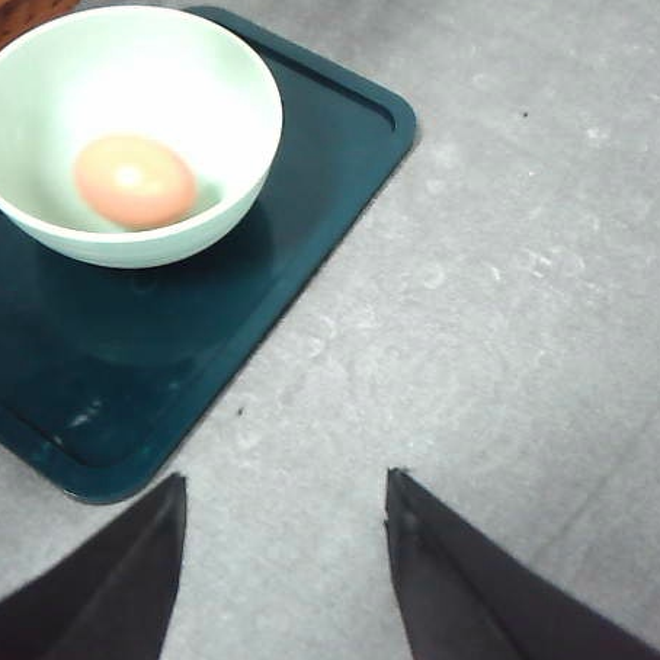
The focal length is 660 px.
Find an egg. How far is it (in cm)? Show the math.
Location: (135, 180)
Opposite edges: (73, 181), (196, 181)
Apparent span = 196 - 73 = 123 px
Actual span ≈ 5.5 cm
Distance from the camera = focal length × actual span / apparent span = 660 × 5.5 / 123 = 29.5 cm
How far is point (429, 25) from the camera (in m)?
0.405
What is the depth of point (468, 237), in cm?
33.5
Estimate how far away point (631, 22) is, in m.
0.415
